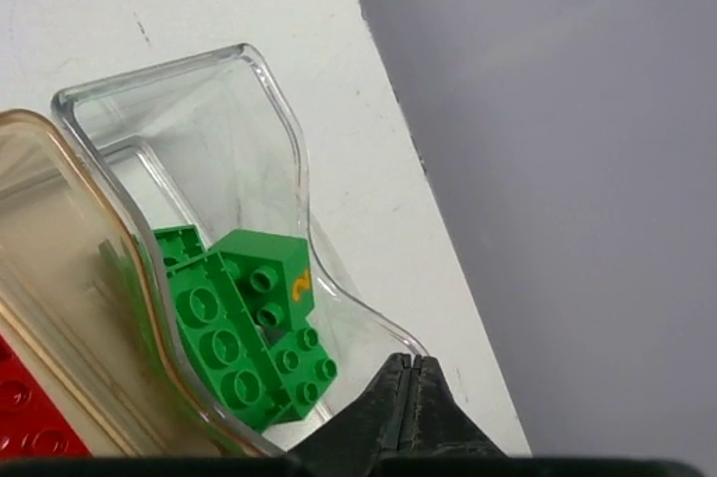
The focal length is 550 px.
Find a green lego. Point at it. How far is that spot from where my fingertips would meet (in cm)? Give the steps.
Where the fingertips would meet: at (413, 368), depth: about 14.9 cm
Green lego: at (268, 265), depth: about 19.8 cm
Forward = object depth - fingertip depth = 19.8 - 14.9 = 4.9 cm
Right of the fingertips: about -5.4 cm
Down from the fingertips: about -3.2 cm
Total distance = sqrt(forward^2 + right^2 + down^2) = sqrt(4.9^2 + (-5.4)^2 + (-3.2)^2) = 8.0 cm
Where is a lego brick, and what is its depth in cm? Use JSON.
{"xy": [32, 427], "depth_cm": 14.3}
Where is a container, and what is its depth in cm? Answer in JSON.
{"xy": [194, 141], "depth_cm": 22.8}
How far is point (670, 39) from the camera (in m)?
0.338
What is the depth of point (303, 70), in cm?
29.4
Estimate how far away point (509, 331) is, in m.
0.459
